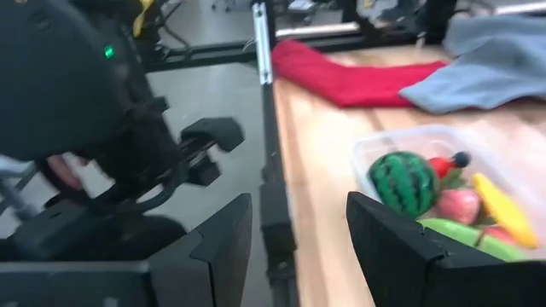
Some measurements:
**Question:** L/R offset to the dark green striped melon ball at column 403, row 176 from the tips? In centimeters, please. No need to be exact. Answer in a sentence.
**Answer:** I need to move sideways to line up with the dark green striped melon ball at column 403, row 176, and the move is 9 cm right.

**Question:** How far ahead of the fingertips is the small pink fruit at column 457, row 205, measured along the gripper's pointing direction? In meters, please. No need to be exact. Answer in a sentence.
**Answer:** The approach-axis offset between the TCP and the small pink fruit at column 457, row 205 is 0.10 m.

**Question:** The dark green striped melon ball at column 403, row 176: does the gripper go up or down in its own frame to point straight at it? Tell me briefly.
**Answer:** It's down in the gripper's frame.

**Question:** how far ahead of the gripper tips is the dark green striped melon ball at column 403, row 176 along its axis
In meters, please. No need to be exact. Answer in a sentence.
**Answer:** The forward offset of the dark green striped melon ball at column 403, row 176 from the gripper's fingertips along the tool axis is 0.11 m.

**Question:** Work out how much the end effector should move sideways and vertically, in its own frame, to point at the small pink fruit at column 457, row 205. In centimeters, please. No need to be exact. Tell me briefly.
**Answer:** It's 14 cm right and 6 cm down.

